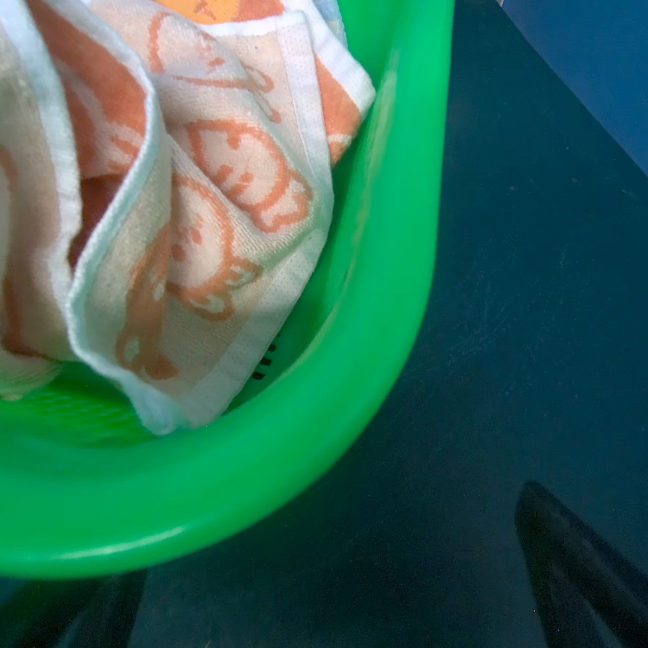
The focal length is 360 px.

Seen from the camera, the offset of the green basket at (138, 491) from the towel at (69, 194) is 1.3 in to the right, 2.3 in down and 1.2 in back.
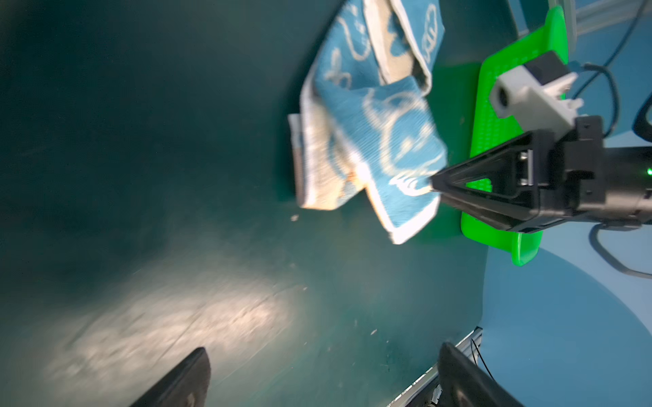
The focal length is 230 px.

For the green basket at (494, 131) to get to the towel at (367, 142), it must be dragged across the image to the left.
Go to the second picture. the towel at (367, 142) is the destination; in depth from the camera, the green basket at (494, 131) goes closer
